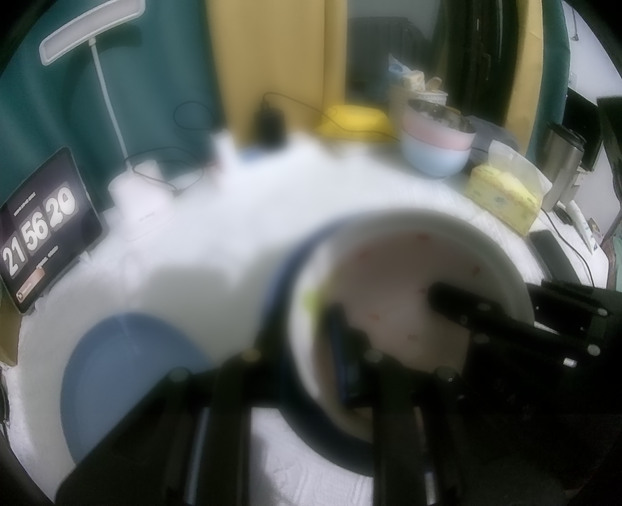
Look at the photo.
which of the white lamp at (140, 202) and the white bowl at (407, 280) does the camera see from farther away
The white lamp.
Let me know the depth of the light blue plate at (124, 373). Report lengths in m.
0.147 metres.
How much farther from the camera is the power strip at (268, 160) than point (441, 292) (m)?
0.230 metres.
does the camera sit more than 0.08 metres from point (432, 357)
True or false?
True.
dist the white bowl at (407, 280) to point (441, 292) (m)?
0.025 metres.
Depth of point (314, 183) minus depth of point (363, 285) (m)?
0.194 metres.
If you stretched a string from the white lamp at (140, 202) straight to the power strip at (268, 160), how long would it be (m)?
0.211 metres.
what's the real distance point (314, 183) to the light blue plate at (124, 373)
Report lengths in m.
0.329 metres.
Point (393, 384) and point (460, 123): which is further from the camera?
Point (460, 123).
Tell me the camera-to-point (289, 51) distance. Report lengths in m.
0.274 metres.
